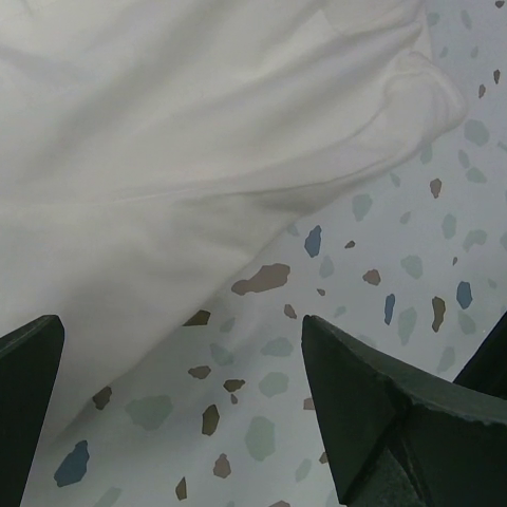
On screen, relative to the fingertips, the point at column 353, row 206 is higher.
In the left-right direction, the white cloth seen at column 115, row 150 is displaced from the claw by 3 cm left.
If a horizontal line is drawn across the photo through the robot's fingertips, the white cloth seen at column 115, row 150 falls above it.
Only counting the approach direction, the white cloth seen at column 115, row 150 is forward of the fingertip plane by 7 cm.
